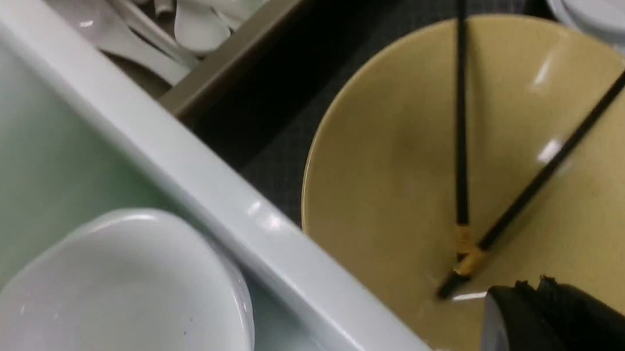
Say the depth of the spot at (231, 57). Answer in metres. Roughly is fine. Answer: It's roughly 0.30 m from the lens.
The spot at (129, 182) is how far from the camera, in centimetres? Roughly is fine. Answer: Close to 38 cm.
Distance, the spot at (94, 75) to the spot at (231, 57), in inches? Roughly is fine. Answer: I get 3 in.
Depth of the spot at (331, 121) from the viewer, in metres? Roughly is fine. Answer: About 0.29 m from the camera.
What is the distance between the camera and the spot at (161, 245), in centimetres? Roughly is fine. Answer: I'd estimate 28 cm.
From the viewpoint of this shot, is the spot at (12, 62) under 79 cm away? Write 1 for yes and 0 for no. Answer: 1
